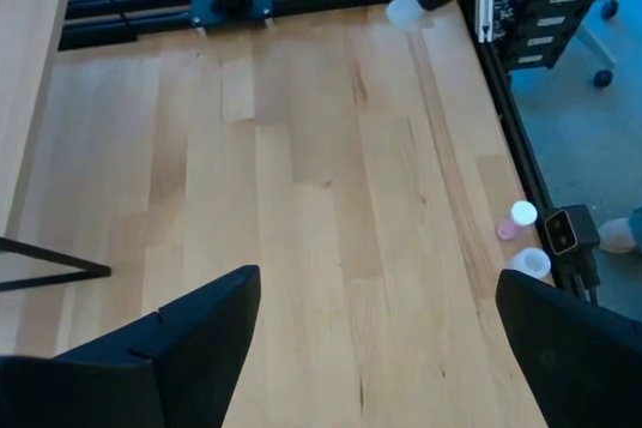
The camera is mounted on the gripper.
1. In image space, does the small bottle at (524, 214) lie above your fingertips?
yes
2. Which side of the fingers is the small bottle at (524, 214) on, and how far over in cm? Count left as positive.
-17.5
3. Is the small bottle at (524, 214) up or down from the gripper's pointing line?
down
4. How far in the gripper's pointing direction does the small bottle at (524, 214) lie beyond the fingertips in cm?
28.4
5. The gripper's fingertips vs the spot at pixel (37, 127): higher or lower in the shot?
lower
